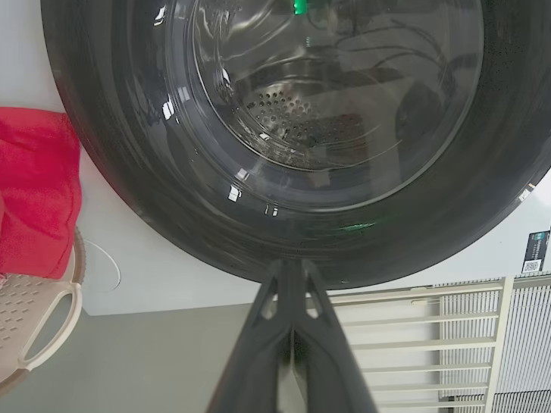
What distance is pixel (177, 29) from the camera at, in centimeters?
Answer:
36.4
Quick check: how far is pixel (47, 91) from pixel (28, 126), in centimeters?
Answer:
4.2
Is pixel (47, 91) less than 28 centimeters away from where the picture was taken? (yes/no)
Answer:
no
